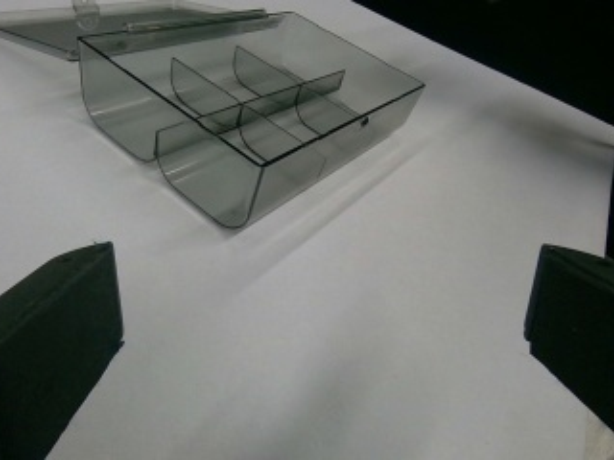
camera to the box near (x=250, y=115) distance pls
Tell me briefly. That's 25.7 cm.
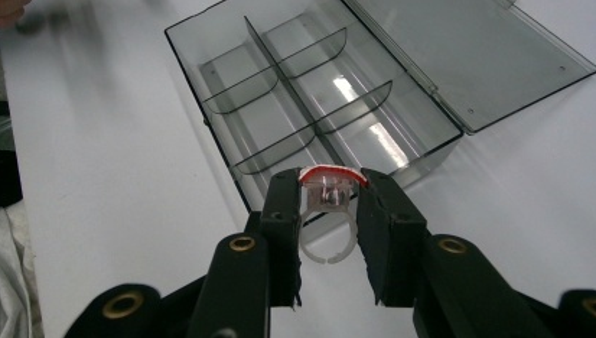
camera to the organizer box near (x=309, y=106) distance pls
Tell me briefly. That's 24.0 cm.
